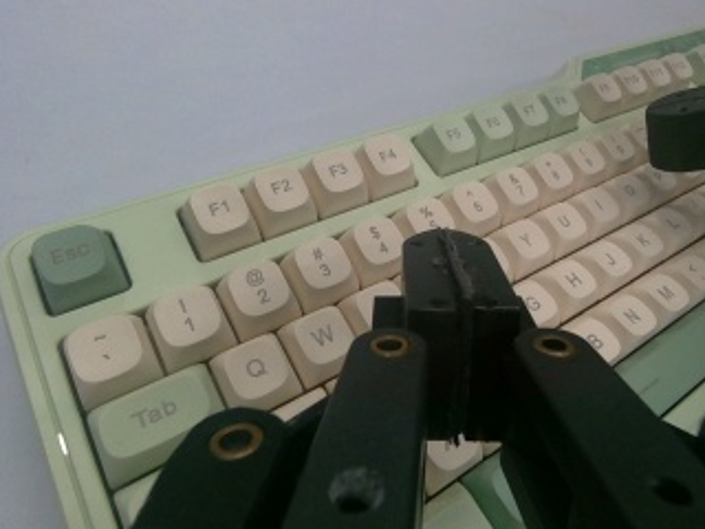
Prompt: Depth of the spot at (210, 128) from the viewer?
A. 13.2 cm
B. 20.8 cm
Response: B. 20.8 cm

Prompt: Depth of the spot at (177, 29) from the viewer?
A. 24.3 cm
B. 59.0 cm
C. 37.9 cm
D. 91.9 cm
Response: A. 24.3 cm

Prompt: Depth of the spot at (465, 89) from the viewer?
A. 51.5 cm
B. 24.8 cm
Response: B. 24.8 cm

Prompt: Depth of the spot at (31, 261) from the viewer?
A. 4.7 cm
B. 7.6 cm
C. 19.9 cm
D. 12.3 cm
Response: D. 12.3 cm

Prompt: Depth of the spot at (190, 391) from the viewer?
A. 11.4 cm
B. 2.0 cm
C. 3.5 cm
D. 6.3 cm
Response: A. 11.4 cm

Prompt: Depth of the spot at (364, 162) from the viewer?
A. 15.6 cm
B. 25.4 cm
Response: A. 15.6 cm

